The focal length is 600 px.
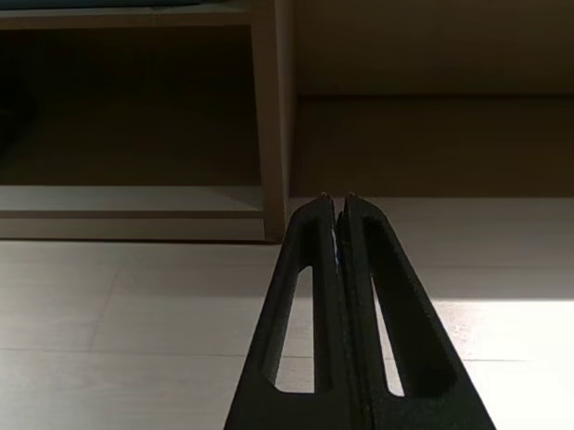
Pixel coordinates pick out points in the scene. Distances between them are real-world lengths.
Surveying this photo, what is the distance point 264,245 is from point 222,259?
0.082 meters

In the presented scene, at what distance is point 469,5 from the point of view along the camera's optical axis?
1311mm

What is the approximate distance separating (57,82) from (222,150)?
0.496 meters

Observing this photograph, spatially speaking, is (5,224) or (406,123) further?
(406,123)

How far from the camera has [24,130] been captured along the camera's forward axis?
1.273 metres

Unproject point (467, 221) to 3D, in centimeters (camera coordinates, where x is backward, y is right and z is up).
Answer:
(-111.0, 33.3, -1.3)

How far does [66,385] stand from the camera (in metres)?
0.871

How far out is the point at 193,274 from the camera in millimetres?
1037

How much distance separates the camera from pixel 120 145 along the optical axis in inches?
48.01

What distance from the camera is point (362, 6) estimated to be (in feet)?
4.341

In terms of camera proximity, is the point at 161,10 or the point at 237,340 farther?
the point at 237,340

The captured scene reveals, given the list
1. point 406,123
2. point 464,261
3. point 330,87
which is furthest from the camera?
point 330,87

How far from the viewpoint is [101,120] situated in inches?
50.95

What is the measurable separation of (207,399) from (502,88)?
101.5cm

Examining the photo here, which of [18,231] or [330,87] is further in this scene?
[330,87]

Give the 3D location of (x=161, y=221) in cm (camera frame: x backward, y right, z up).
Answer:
(-106.3, -22.1, -1.0)

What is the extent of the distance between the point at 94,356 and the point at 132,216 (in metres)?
0.262

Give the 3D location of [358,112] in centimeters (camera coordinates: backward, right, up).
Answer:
(-139.8, 16.4, 23.6)

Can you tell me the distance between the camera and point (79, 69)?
143.1 centimetres

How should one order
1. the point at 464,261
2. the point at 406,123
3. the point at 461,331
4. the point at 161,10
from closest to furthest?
1. the point at 161,10
2. the point at 461,331
3. the point at 464,261
4. the point at 406,123

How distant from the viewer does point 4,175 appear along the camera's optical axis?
1.149 metres

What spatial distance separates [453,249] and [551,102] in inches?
22.40

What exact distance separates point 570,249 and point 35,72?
3.987 ft
